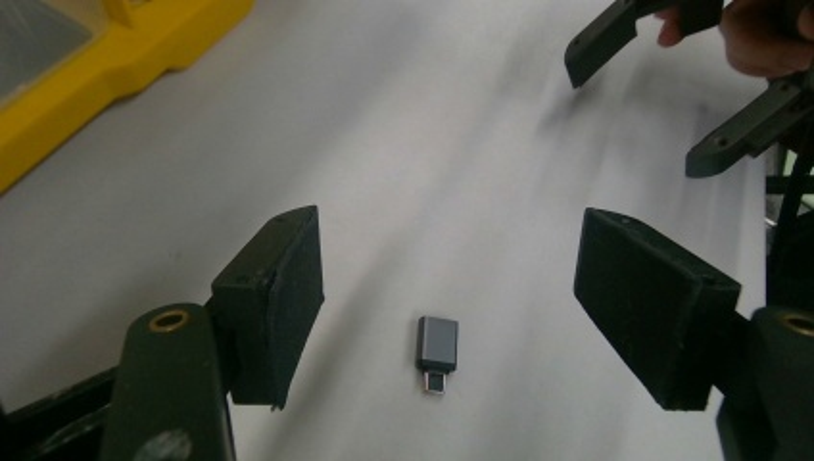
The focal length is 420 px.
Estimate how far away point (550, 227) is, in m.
0.20
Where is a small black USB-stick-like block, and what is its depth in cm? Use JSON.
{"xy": [436, 358], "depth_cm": 15.1}
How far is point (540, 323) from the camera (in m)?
0.18
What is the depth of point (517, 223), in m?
0.20
